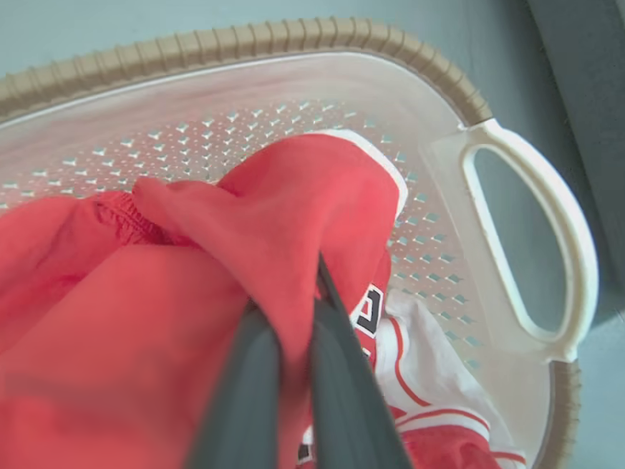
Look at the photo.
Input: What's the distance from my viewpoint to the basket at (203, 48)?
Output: roughly 123 millimetres
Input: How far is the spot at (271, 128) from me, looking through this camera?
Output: roughly 192 millimetres
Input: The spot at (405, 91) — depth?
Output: roughly 159 millimetres
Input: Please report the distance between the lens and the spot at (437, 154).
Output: roughly 174 millimetres
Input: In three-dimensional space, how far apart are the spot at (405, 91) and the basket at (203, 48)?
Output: roughly 90 millimetres
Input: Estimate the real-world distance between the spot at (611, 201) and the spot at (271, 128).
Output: roughly 308 millimetres
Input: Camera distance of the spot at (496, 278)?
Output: roughly 177 millimetres
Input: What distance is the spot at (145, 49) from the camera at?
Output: roughly 114 millimetres
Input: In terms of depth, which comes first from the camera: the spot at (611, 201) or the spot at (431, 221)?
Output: the spot at (431, 221)
